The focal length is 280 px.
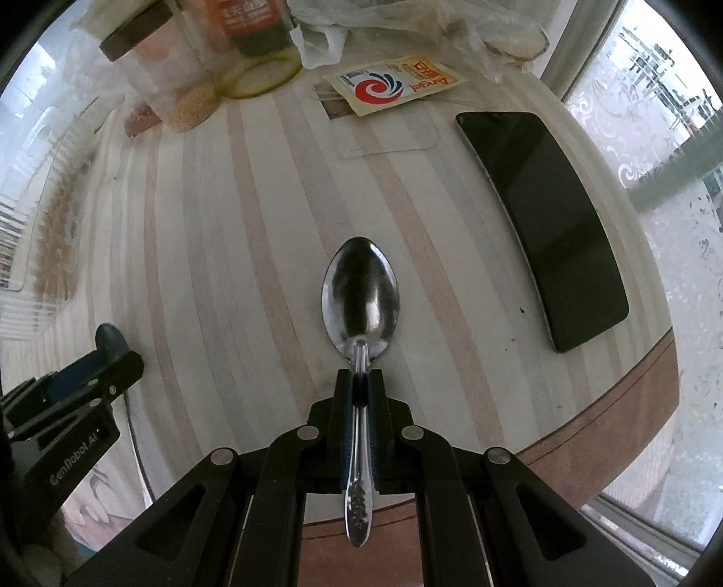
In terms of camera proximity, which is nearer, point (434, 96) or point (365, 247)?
point (365, 247)

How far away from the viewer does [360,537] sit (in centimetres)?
10.5

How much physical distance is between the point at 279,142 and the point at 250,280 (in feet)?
0.301

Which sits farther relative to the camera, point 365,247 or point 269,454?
point 365,247

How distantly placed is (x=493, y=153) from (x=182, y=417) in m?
0.242

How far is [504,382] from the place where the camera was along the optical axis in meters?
0.124

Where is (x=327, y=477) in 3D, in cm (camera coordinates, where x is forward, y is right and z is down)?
(6.0, -0.8, 4.3)

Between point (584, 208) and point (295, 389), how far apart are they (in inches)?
7.98

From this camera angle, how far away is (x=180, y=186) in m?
0.153

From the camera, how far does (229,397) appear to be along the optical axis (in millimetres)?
132

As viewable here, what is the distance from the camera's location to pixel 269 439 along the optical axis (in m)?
0.127

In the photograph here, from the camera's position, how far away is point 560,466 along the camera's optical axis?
0.372 feet

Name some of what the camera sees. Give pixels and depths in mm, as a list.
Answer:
- phone (542, 221): 127 mm
- oval spoon (360, 294): 124 mm

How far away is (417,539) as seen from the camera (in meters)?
0.114

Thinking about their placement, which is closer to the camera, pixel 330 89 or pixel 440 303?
pixel 440 303

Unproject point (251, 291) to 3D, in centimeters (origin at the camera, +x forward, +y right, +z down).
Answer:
(13.8, -5.7, -0.8)

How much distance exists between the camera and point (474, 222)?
0.136 meters

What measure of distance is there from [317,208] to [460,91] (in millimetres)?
143
